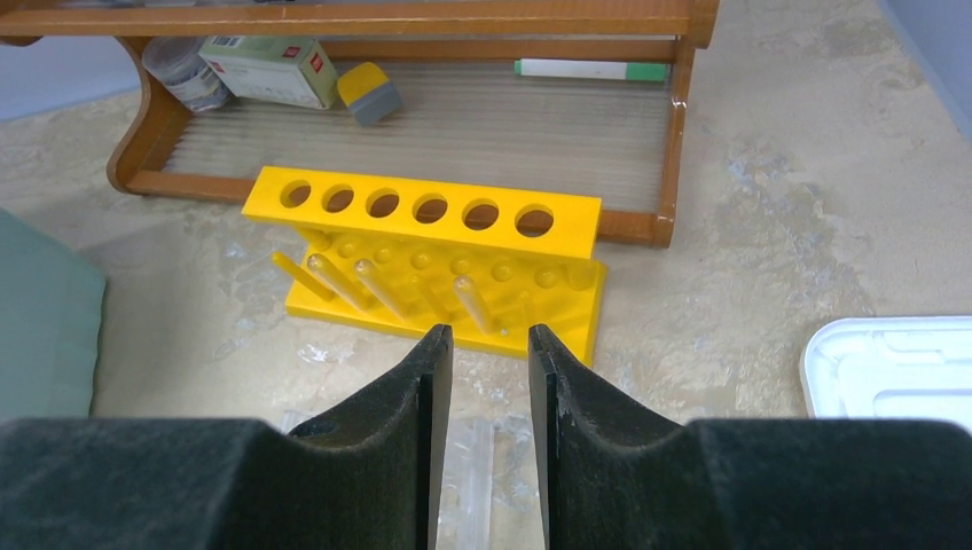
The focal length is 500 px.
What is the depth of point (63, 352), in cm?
36.7
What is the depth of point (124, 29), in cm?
31.6
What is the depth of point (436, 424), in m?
0.104
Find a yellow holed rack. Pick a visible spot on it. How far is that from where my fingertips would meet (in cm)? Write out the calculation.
Where the fingertips would meet: at (490, 334), depth ~ 15.0 cm
Yellow holed rack: at (402, 269), depth ~ 37.0 cm
Ahead = object depth - fingertip depth = 37.0 - 15.0 = 22.0 cm
Right of the fingertips ~ -6.7 cm
Down from the fingertips ~ -2.5 cm
Total distance = sqrt(ahead**2 + right**2 + down**2) = sqrt(22.0**2 + (-6.7)**2 + (-2.5)**2) = 23.1 cm
